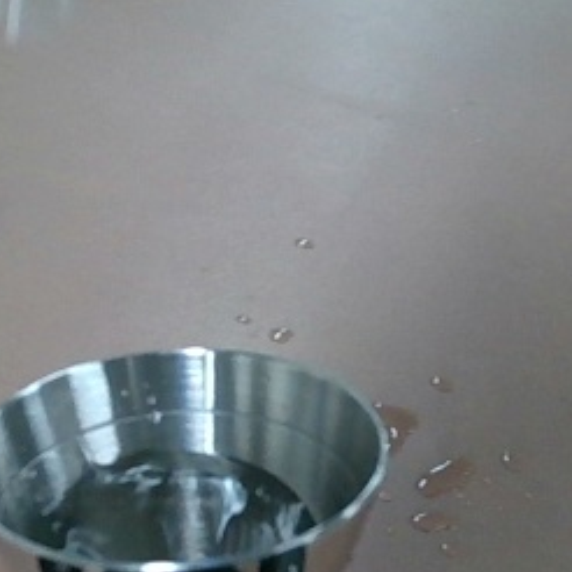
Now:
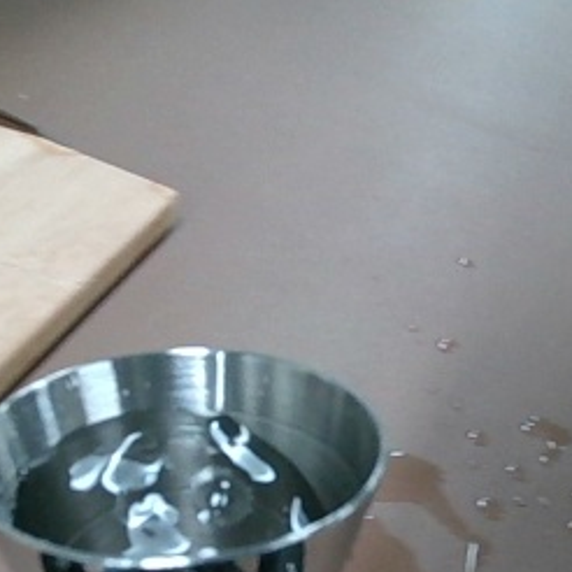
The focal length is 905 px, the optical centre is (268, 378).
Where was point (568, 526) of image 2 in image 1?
[411, 520]
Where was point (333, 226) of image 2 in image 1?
[159, 216]
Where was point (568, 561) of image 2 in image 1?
[410, 559]
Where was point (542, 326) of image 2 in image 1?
[386, 305]
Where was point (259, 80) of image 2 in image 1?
[82, 64]
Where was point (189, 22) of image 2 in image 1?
[7, 7]
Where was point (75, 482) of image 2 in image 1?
moved
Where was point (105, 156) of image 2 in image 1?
out of view
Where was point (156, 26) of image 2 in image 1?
out of view
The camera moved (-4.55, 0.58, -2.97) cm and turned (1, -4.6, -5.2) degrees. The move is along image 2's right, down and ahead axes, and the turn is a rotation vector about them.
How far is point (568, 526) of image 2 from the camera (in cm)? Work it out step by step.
In image 1: (411, 520)
Lens distortion: small
With the camera's turn undone = (411, 520) rotated by (-1, 4.6, 5.2) degrees = (473, 555)
Parallax in x = 473 - 568 = -95 px
Pixels from centre = 473 - 268 = 205 px
Depth = (focal length × move right - pixels from centre × move ahead) / parallax = (905 × (-4.55) - 205 × (-2.97)) / (-95) = (-4117.75 - (-608.85)) / (-95) = -3508.9 / (-95) = 36.9 cm
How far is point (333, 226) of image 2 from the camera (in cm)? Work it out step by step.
In image 1: (159, 216)
Lens distortion: small
With the camera's turn undone = (159, 216) rotated by (-1, 4.6, 5.2) degrees = (247, 227)
Parallax in x = 247 - 333 = -86 px
Pixels from centre = 247 - 268 = -21 px
Depth = (focal length × move right - pixels from centre × move ahead) / parallax = (905 × (-4.55) - (-21) × (-2.97)) / (-86) = (-4117.75 - 62.37) / (-86) = -4180.12 / (-86) = 48.6 cm
